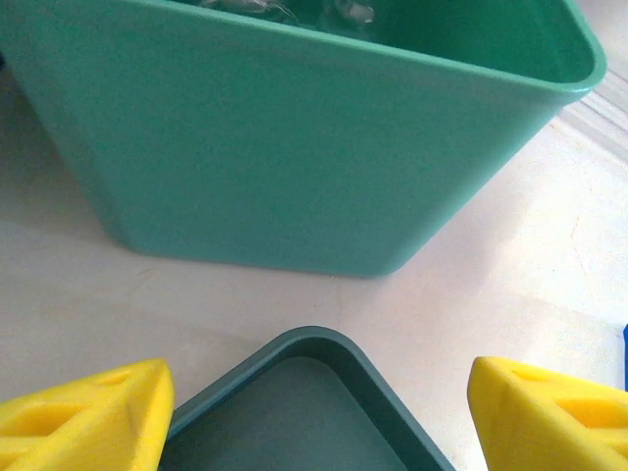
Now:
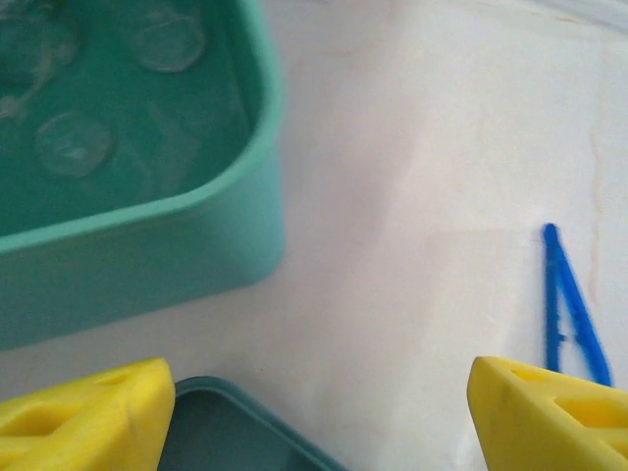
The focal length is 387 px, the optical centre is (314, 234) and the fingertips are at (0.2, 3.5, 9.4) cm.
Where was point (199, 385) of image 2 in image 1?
[320, 331]
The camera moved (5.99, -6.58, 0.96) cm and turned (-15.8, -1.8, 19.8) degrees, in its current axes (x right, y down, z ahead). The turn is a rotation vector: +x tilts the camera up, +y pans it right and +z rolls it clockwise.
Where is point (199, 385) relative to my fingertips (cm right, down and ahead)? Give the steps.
Match in image 1: (320, 331)
Lens distortion: small
Without the rotation = (320, 331) rotated by (15.8, 1.8, -19.8) degrees = (345, 215)
Disparity in y = 215 - 385 = -170 px
Pixels from centre = 215 - 234 = -19 px
Depth = (focal length * move down - pixels from centre * move ahead) / disparity = (387 * (-6.58) - (-19) * 0.96) / (-170) = (-2546.46 - (-18.24)) / (-170) = -2528.22 / (-170) = 14.9 cm
Right of the camera = (x - centre x) * depth / focal length = (199 - 314) * 14.9 / 387 = -4.4 cm
Down from the camera = (y - centre y) * depth / focal length = (385 - 234) * 14.9 / 387 = 5.8 cm
Offset = (right, down, depth) - fingertips = (-4.4, 5.8, 14.9) - (0.2, 3.5, 9.4) = (-4.6, 2.3, 5.5) cm
Would closing now pinch that exact spot? no
